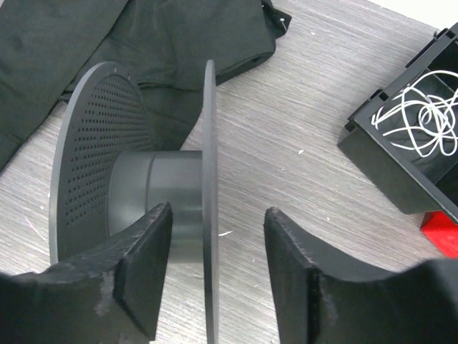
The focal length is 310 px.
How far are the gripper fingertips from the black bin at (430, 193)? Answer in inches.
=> 7.7
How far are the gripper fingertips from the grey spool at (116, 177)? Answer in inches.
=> 2.5
